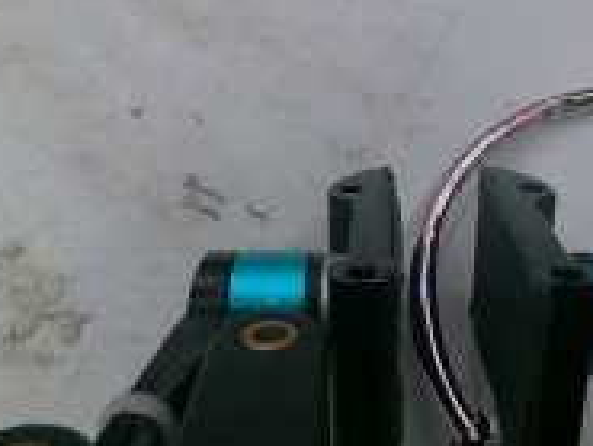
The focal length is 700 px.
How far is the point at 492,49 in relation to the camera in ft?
0.423

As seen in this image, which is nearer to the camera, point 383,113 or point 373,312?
point 373,312

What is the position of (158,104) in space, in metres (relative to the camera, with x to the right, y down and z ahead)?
(-0.024, -0.021, 0.129)

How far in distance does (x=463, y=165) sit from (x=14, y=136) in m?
0.079

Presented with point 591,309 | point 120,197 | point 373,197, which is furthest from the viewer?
point 120,197

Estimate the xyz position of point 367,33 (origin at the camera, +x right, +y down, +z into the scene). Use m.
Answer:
(0.014, -0.036, 0.132)

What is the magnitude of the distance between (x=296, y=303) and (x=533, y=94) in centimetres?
7.0

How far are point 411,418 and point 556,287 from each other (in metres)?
0.040

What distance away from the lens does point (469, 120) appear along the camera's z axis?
0.124m

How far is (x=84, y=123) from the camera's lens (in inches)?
5.04

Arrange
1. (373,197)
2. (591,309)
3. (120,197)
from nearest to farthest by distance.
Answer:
1. (591,309)
2. (373,197)
3. (120,197)

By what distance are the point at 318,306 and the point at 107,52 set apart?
0.078 metres

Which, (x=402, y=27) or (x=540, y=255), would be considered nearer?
(x=540, y=255)

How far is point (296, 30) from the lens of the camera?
0.437 feet

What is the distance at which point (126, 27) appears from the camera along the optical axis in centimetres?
13.6

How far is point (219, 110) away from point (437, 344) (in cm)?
6.3

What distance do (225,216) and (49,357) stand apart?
3.5 cm

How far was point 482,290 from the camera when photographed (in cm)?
9.2

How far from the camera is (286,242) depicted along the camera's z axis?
11.7cm

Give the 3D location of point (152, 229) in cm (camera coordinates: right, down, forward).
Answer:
(-2.4, 0.1, 11.9)

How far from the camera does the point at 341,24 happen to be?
0.133 meters

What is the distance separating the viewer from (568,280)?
0.071 meters
